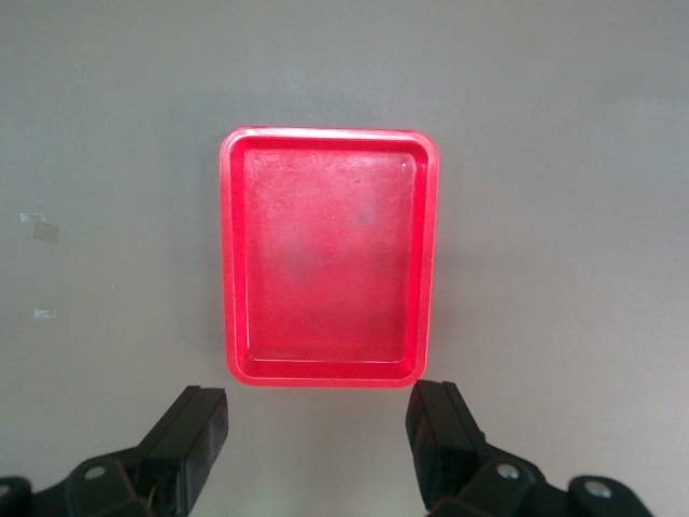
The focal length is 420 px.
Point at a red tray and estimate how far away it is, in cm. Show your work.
Pixel: (230, 269)
Edges: (326, 387), (329, 129)
Size in the image = sqrt((329 - 326)**2 + (387 - 129)**2) = 258 px
True size ~ 33.1 cm
Distance from the camera = focal length * true size / size in the image = 420 * 33.1 / 258 = 53.9 cm
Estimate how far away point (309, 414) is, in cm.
59.5
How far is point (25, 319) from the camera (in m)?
0.564
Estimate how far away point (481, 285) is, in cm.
56.1
